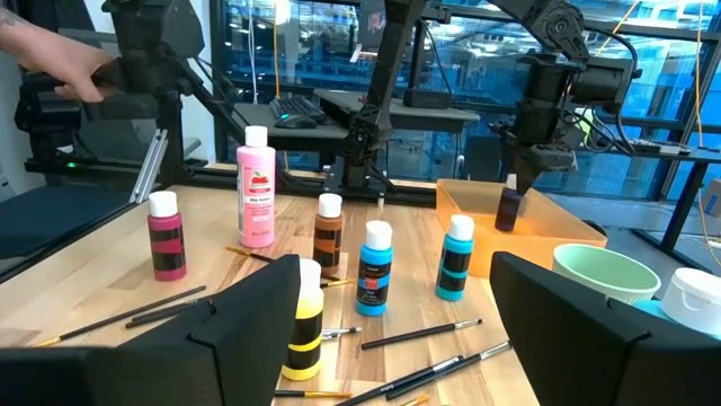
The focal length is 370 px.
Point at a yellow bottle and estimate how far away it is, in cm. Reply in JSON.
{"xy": [301, 365], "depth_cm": 29.7}
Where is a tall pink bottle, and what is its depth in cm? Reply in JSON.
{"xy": [256, 153], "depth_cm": 46.6}
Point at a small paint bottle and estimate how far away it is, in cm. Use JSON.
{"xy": [376, 249], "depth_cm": 36.3}
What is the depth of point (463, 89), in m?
3.421
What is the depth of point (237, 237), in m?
0.538
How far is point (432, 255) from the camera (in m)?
0.543
